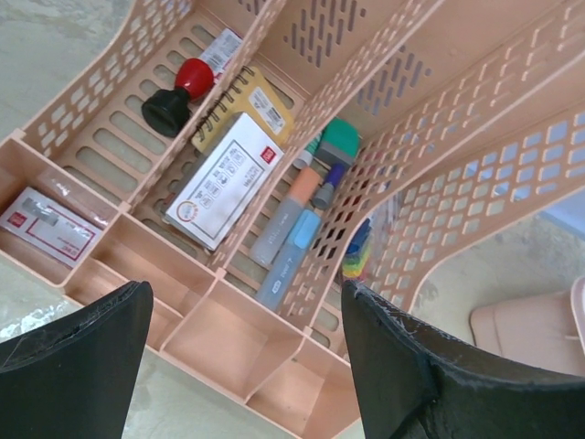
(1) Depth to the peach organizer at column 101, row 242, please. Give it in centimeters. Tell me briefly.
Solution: The peach organizer at column 101, row 242 lies at roughly 25.2 centimeters from the camera.
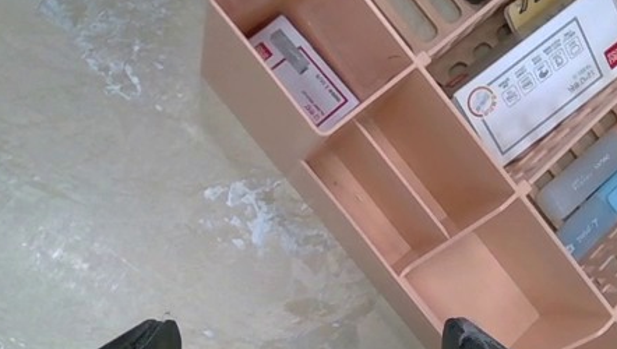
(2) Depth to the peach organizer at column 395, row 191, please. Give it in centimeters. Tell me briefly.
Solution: The peach organizer at column 395, row 191 lies at roughly 32.0 centimeters from the camera.
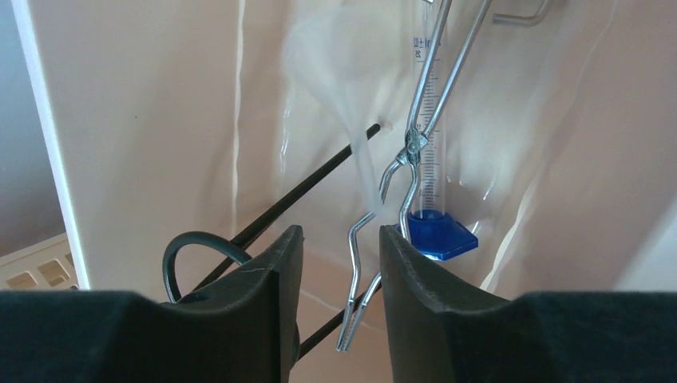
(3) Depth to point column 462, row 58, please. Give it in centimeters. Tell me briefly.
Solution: Point column 462, row 58 lies at roughly 18.8 centimeters from the camera.
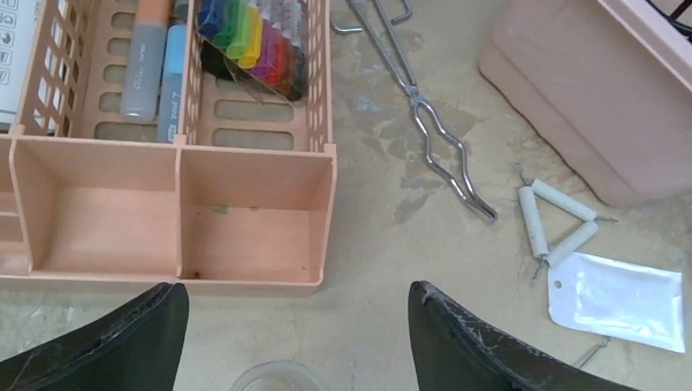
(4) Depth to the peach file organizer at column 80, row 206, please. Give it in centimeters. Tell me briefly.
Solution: The peach file organizer at column 80, row 206 lies at roughly 28.9 centimeters from the camera.
